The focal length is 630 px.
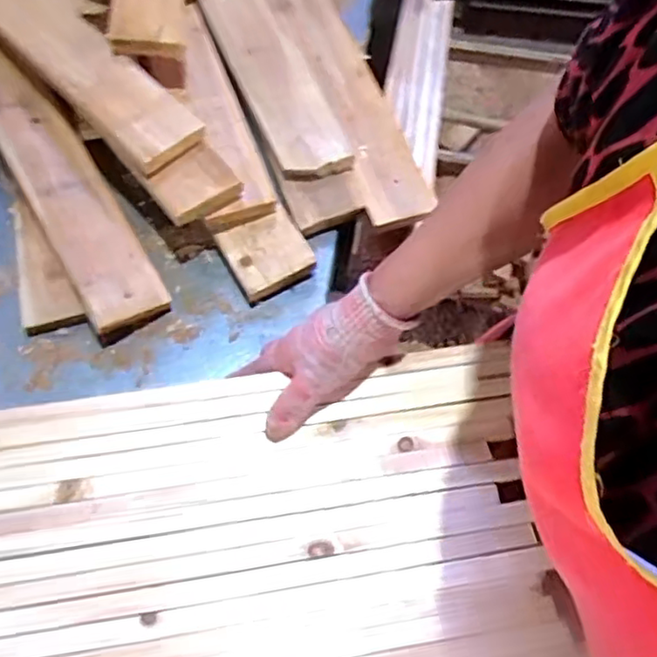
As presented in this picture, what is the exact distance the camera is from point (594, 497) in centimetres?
22.7

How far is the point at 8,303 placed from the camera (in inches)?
25.77

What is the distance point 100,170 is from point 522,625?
0.618m

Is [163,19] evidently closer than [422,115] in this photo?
Yes

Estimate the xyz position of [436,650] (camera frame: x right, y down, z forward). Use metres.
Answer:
(0.076, 0.227, 0.455)

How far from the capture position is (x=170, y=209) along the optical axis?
0.622 meters

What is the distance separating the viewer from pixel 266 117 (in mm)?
734

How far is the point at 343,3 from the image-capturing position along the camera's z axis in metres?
0.903

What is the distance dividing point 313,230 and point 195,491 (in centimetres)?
31.6

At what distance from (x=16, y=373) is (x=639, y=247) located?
564 millimetres

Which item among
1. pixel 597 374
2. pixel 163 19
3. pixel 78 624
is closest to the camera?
pixel 597 374

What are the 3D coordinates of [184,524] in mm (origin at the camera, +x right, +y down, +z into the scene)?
(-110, 150, 477)

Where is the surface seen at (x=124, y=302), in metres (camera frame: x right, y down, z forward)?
(-0.204, -0.026, 0.616)

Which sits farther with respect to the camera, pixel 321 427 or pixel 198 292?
pixel 198 292

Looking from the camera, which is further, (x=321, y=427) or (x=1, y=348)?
(x=1, y=348)

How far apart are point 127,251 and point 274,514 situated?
1.041 ft

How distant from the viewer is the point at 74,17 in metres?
0.750

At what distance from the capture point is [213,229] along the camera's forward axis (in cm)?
67.0

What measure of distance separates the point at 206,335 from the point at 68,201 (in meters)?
0.214

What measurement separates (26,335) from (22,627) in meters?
0.290

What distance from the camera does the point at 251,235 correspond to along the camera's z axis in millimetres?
664

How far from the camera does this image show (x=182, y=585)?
46.2 centimetres

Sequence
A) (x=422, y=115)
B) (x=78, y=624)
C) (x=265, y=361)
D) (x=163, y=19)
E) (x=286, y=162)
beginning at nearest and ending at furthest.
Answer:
1. (x=78, y=624)
2. (x=265, y=361)
3. (x=286, y=162)
4. (x=163, y=19)
5. (x=422, y=115)
